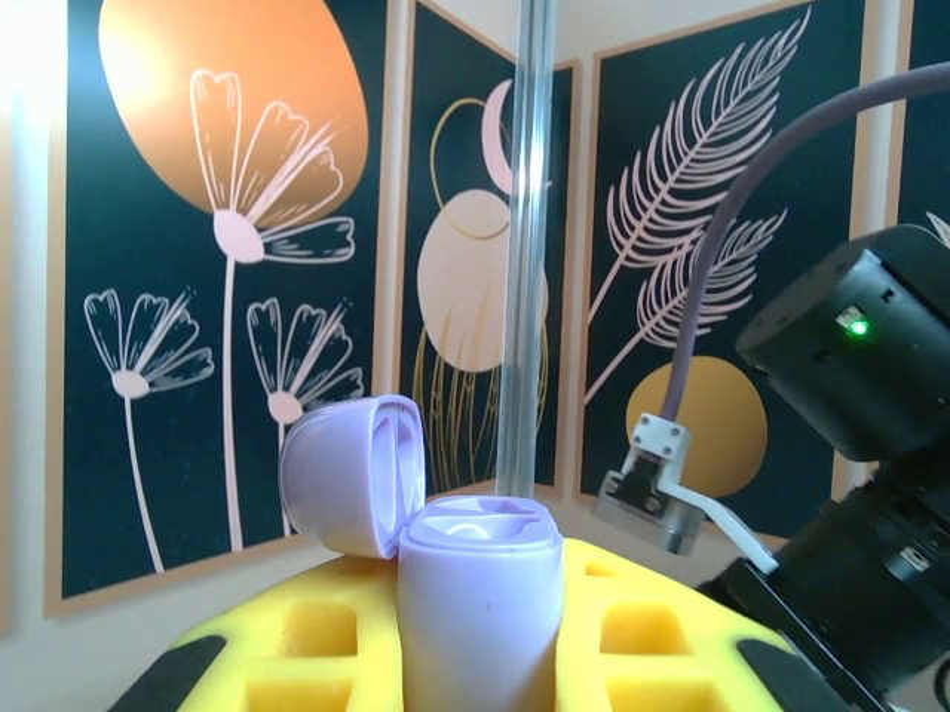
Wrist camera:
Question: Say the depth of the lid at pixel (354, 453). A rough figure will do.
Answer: 7 centimeters

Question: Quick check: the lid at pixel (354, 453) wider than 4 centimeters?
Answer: no

